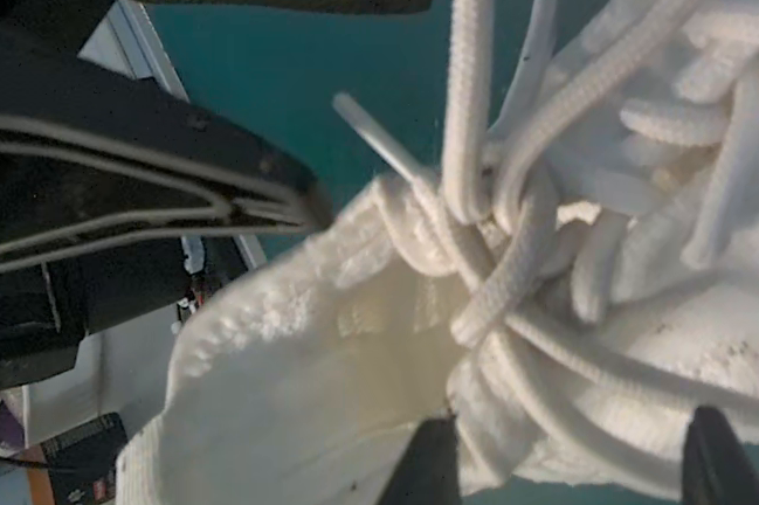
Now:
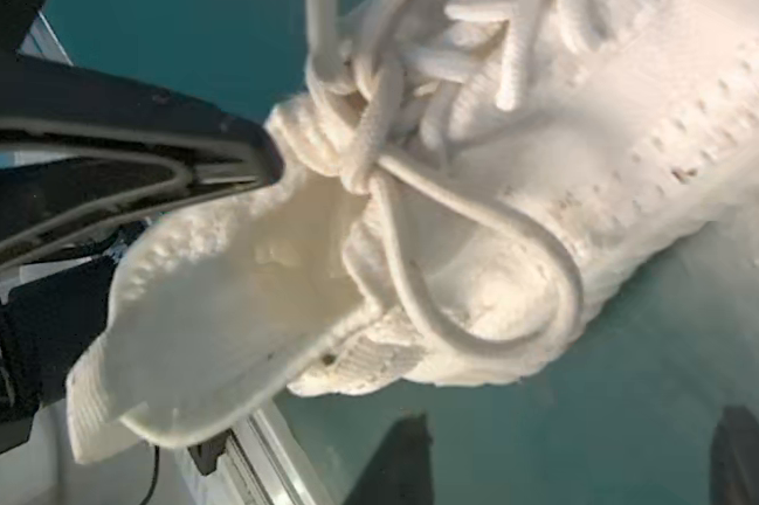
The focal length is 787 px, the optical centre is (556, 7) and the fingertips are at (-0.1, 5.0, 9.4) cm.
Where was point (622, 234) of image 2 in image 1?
out of view
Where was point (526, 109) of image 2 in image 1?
[722, 263]
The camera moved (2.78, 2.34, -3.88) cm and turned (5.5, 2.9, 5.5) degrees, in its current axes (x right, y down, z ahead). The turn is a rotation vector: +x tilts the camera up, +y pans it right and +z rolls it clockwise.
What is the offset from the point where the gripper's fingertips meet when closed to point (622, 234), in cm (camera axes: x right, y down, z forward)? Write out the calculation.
In image 1: out of view, so can't triangulate
Depth ≈ 15.7 cm
Right of the camera ≈ 1.3 cm
Down from the camera ≈ 4.3 cm
Offset = (right, down, depth) - fingertips = (1.3, 4.3, 15.7) - (-0.1, 5.0, 9.4) = (1.4, -0.7, 6.3) cm
Between the fingers? no
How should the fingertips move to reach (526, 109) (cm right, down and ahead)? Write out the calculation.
In image 1: (722, 263)
Lens distortion: small
With the camera's turn undone = (722, 263) rotated by (-5.5, -2.9, -5.5) degrees = (714, 330)
Disparity in y = 330 - 109 = 221 px
Pixels from centre = 330 - 7 = 323 px
Depth = (focal length · move down - pixels from centre · move ahead) / disparity = (787 · 2.34 - 323 · (-3.88)) / 221 = (1841.58 - (-1253.24)) / 221 = 3094.82 / 221 = 14.0 cm
Right of the camera = (x - centre x) · depth / focal length = (526 - 556) · 14.0 / 787 = -0.5 cm
Down from the camera = (y - centre y) · depth / focal length = (109 - 7) · 14.0 / 787 = 1.8 cm
Offset = (right, down, depth) - fingertips = (-0.5, 1.8, 14.0) - (-0.1, 5.0, 9.4) = (-0.4, -3.2, 4.6) cm
Between the fingers? no
